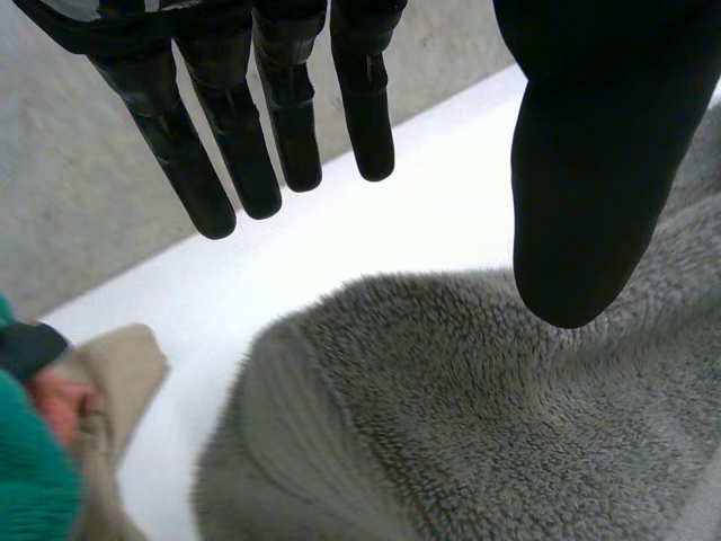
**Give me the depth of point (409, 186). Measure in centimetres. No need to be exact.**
That's 47 cm.

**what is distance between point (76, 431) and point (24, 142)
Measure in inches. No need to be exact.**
approx 15 in

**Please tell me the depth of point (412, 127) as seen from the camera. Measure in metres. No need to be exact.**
The depth is 0.70 m.

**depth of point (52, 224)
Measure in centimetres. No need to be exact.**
About 51 cm.

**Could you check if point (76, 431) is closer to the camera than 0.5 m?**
yes

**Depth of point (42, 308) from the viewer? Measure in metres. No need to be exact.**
Its depth is about 0.53 m.

